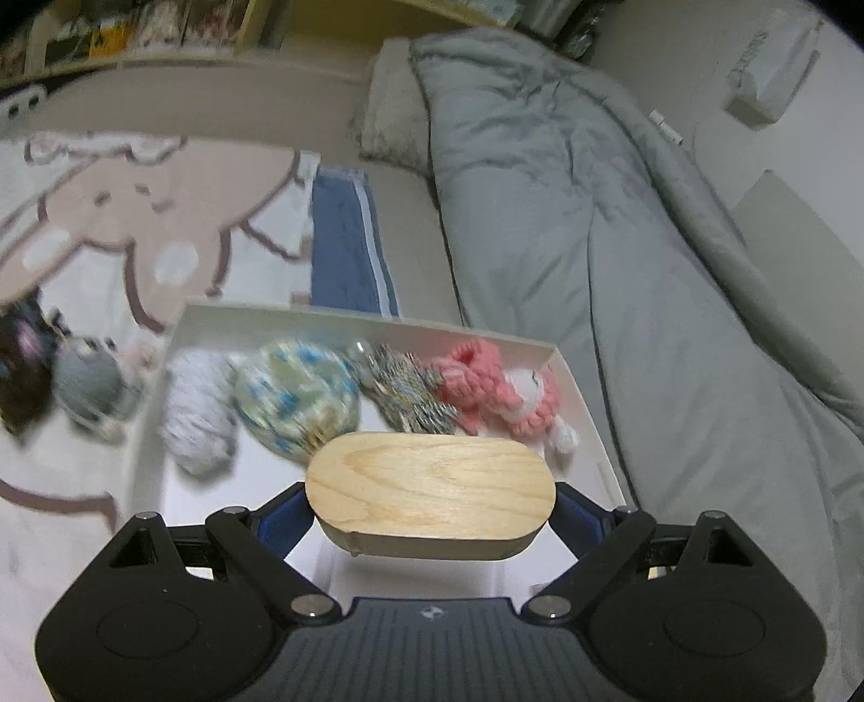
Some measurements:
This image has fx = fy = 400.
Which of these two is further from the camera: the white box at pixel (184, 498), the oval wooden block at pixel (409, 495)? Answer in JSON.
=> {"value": "white box"}
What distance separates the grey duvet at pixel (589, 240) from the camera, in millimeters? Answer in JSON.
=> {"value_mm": 404}
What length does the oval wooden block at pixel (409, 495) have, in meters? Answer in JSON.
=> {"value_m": 0.083}
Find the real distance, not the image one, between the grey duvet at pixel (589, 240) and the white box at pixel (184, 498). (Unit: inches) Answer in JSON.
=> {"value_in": 17.7}
